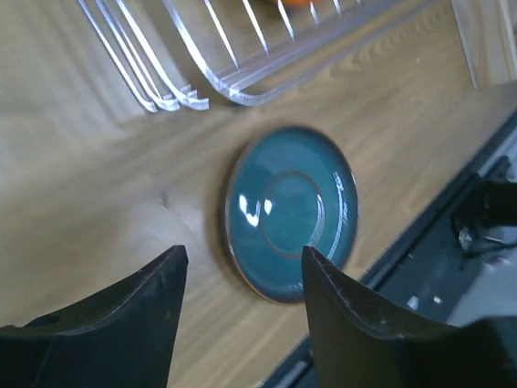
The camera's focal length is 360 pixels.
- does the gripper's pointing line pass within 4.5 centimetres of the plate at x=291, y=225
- No.
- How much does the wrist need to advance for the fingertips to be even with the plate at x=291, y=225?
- 92 millimetres.
